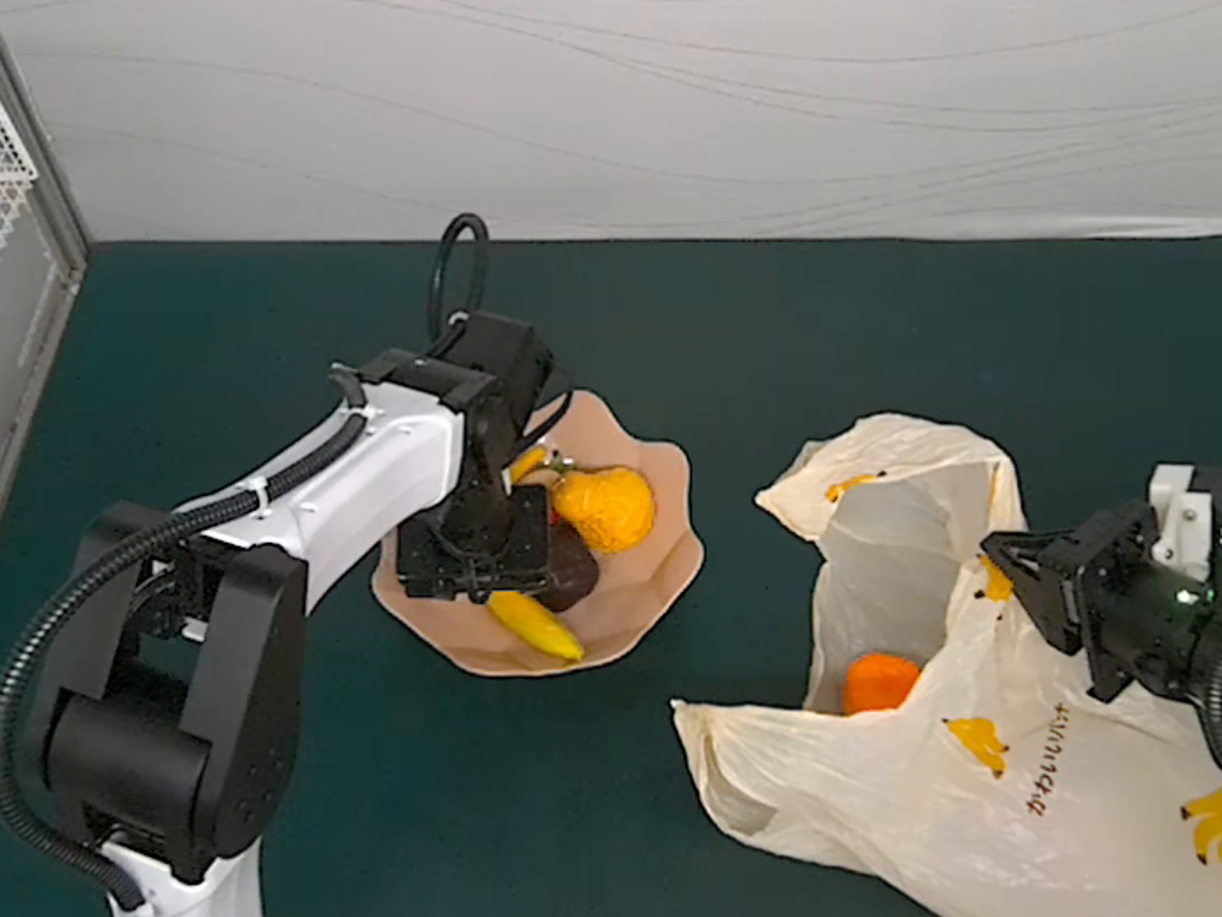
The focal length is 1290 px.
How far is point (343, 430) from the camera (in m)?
0.64
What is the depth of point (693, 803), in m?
0.79
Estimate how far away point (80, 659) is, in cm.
52.0
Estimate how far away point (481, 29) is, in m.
1.09
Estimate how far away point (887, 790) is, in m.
0.72
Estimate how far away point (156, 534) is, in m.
0.51
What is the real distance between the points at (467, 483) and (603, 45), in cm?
52.2
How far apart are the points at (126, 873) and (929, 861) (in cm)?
42.8
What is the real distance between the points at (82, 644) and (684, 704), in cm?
38.1
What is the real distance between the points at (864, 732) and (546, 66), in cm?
64.4
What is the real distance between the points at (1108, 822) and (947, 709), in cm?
12.2
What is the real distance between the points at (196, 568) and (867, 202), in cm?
85.1
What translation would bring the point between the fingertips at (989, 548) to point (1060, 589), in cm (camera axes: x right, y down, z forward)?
1.1, 0.7, -9.9
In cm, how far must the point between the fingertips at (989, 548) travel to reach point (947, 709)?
11.1
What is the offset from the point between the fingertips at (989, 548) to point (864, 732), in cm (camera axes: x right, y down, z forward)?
-8.9, 9.0, -7.4
